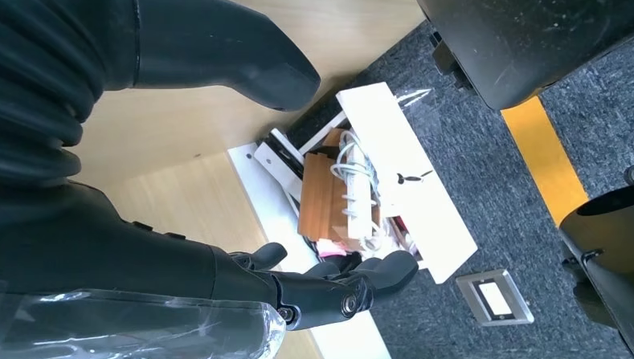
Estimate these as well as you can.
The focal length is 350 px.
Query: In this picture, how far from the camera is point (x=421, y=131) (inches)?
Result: roughly 26.2in
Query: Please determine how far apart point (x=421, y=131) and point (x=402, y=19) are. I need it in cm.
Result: roughly 21.3cm
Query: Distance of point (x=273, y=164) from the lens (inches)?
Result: roughly 27.1in
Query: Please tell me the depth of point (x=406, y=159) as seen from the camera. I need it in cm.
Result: roughly 63.7cm
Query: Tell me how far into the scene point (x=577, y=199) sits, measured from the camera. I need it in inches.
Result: roughly 21.2in
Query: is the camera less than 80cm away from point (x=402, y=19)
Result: yes
